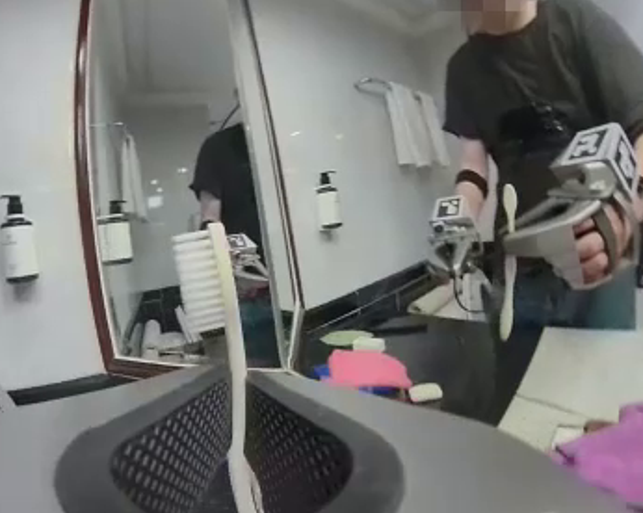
closer to viewer the spot at pixel 467,51 vs the spot at pixel 136,378: the spot at pixel 136,378
nearer of the spot at pixel 298,283 and the spot at pixel 452,352: the spot at pixel 452,352
depth reading for the spot at pixel 424,10: 1223 mm
the spot at pixel 21,186 distance from lens: 327 mm
